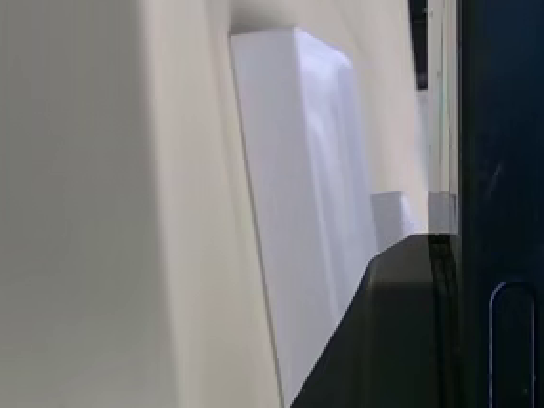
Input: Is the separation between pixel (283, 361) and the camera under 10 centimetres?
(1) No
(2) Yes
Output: 1
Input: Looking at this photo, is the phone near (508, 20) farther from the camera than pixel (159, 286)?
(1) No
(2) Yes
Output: 1
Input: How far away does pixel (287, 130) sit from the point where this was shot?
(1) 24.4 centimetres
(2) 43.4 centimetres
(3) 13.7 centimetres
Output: 1
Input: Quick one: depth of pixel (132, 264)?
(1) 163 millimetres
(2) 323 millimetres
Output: 1
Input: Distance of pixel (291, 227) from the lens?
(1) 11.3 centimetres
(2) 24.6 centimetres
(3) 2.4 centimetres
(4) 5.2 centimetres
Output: 2
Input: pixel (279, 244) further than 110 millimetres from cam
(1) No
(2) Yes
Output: 2
